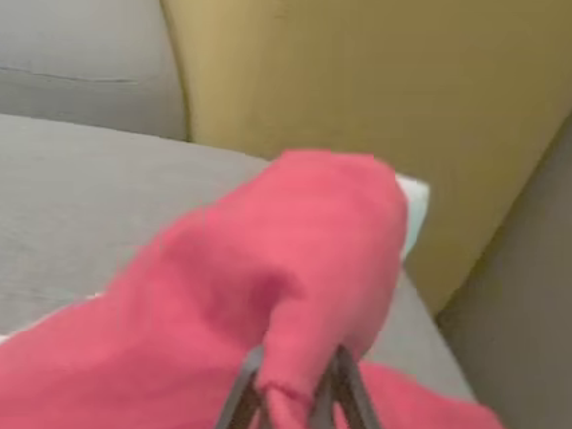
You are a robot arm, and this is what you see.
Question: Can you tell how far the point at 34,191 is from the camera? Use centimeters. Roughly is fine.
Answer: roughly 34 centimeters

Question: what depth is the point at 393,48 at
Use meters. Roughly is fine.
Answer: roughly 0.51 meters

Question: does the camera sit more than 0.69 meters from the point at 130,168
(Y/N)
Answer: N

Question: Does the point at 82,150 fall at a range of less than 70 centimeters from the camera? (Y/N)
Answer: Y

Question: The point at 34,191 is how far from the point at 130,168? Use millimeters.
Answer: roughly 66 millimeters

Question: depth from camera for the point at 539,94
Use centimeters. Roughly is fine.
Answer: roughly 57 centimeters

